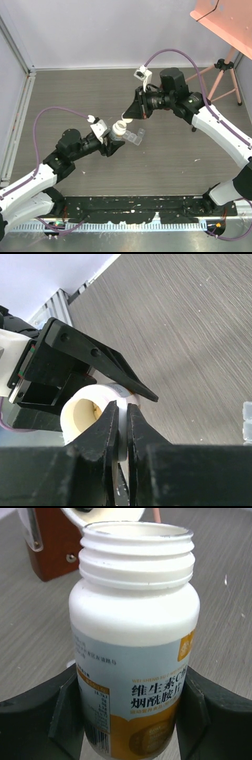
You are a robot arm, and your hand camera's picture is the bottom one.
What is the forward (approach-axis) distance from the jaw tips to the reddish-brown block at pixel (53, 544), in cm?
29.8cm
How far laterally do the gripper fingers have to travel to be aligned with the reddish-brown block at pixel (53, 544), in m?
0.140m left
